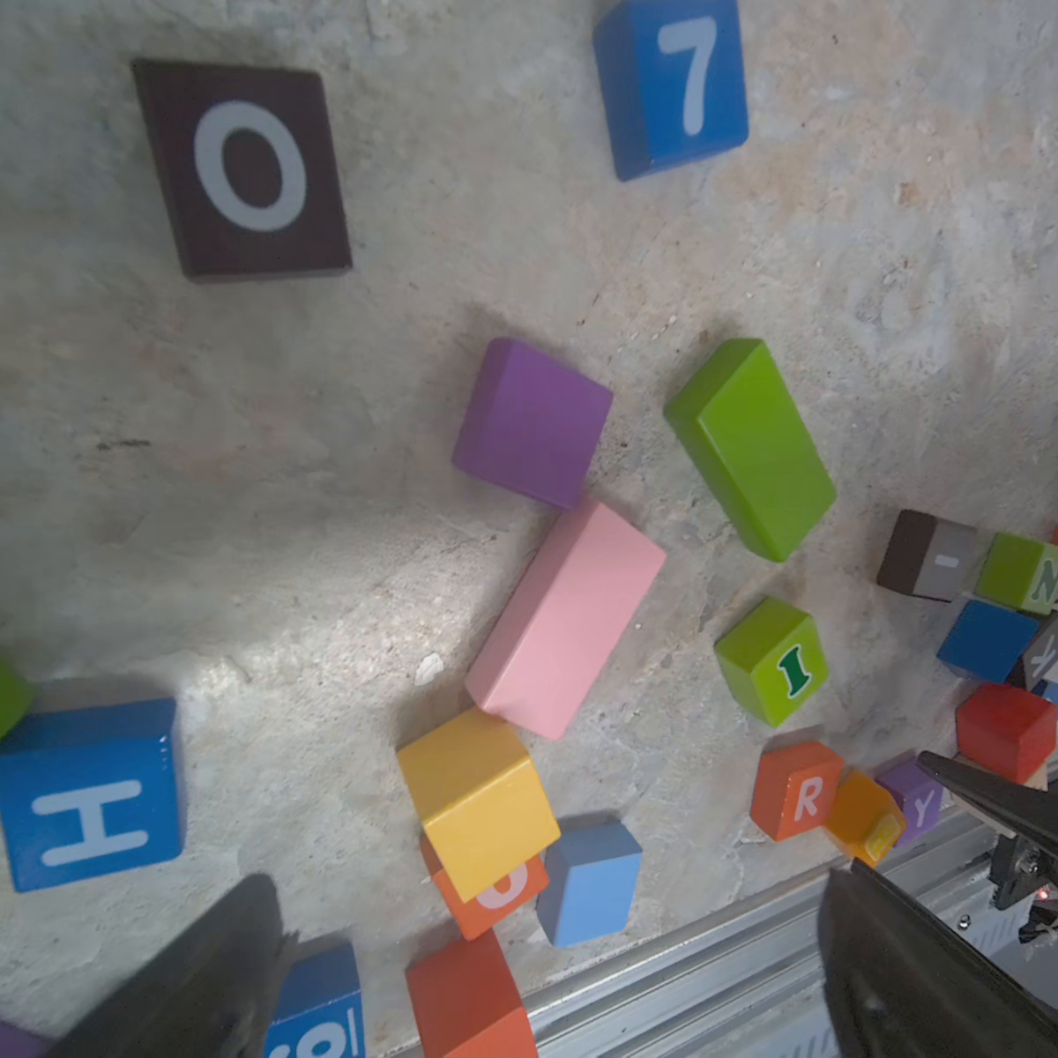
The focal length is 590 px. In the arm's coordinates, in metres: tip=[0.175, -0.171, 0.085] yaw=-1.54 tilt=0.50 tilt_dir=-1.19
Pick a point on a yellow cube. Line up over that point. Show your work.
Yellow cube: pixel (469, 773)
Spot straight below the gripper: (427, 679)
Gap right in the image ≈ 0.004 m
Gap up in the image ≈ -0.014 m
Image right, in the arm's axes = (cos(yaw), sin(yaw)) = (cos(-1.54), sin(-1.54)) = (0.031, -1.000)
Image up, in the arm's axes = (-sin(yaw), cos(yaw)) = (1.000, 0.031)
Move = gap right * image right + gap up * image up = 0.004 * (0.031, -1.000) + (-0.014) * (1.000, 0.031) = (-0.014, -0.004) m
New position = tip + move = (0.175, -0.171) + (-0.014, -0.004) = (0.161, -0.175) m
Length of the move = sqrt((-0.014)^2 + (-0.004)^2) = 0.015 m
Lined up to begin with (within 0.02 m)? 0.015 < 0.02, so yes
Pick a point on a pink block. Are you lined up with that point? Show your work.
Pink block: pixel (592, 570)
Spot straight below the gripper: (427, 679)
Gap right in the image ≈ 0.042 m
Gap up in the image ≈ 0.027 m
Image right, in the arm's axes = (cos(yaw), sin(yaw)) = (cos(-1.54), sin(-1.54)) = (0.031, -1.000)
Image up, in the arm's axes = (-sin(yaw), cos(yaw)) = (1.000, 0.031)
Move = gap right * image right + gap up * image up = 0.042 * (0.031, -1.000) + 0.027 * (1.000, 0.031) = (0.028, -0.041) m
New position = tip + move = (0.175, -0.171) + (0.028, -0.041) = (0.203, -0.212) m
Length of the move = sqrt(0.028^2 + (-0.041)^2) = 0.050 m
Lined up (within 0.02 m)? 0.050 >= 0.02, so no
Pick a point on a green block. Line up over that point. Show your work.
Green block: pixel (733, 416)
Spot straight below the gripper: (427, 679)
Gap right in the image ≈ 0.084 m
Gap up in the image ≈ 0.062 m
Image right, in the arm's axes = (cos(yaw), sin(yaw)) = (cos(-1.54), sin(-1.54)) = (0.031, -1.000)
Image up, in the arm's axes = (-sin(yaw), cos(yaw)) = (1.000, 0.031)
Move = gap right * image right + gap up * image up = 0.084 * (0.031, -1.000) + 0.062 * (1.000, 0.031) = (0.065, -0.082) m
New position = tip + move = (0.175, -0.171) + (0.065, -0.082) = (0.240, -0.253) m
Length of the move = sqrt(0.065^2 + (-0.082)^2) = 0.105 m
Lined up to begin with (within 0.02 m)? 0.105 >= 0.02, so no
